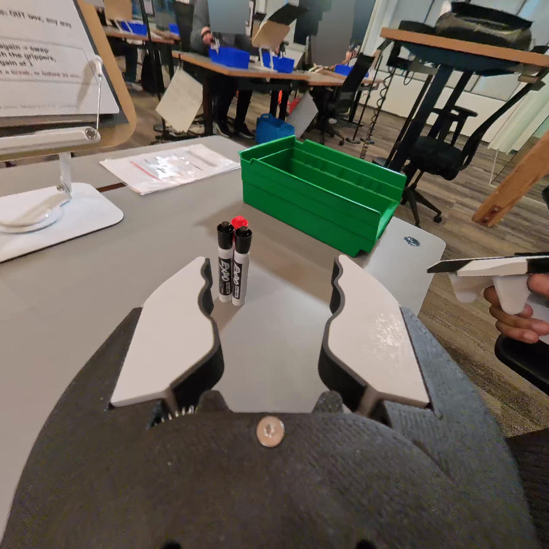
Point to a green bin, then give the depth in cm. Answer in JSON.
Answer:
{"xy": [320, 190], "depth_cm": 37.6}

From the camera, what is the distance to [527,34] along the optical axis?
0.971 meters

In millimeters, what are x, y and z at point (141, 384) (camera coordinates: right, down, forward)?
(-36, 30, 63)

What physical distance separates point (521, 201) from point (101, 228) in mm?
4373

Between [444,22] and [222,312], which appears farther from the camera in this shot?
[444,22]

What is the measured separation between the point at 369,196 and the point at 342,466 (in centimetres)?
56.3

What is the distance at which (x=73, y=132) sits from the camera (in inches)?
10.74

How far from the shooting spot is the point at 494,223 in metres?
2.228

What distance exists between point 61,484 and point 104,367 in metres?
0.027

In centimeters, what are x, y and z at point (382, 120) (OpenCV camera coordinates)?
(230.6, -329.8, 493.4)

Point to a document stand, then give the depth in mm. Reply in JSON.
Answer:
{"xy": [44, 208], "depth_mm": 372}

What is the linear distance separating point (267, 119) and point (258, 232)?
9.834 ft

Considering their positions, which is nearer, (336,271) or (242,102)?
(336,271)

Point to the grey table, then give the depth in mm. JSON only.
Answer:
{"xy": [148, 267], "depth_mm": 336}

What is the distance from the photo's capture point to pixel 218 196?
1.659ft

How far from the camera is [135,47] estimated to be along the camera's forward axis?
3.260m

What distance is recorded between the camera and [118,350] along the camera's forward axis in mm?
72

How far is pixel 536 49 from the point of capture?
111.3 centimetres

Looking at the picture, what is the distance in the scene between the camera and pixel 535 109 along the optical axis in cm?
427.7

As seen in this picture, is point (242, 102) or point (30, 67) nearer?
point (30, 67)
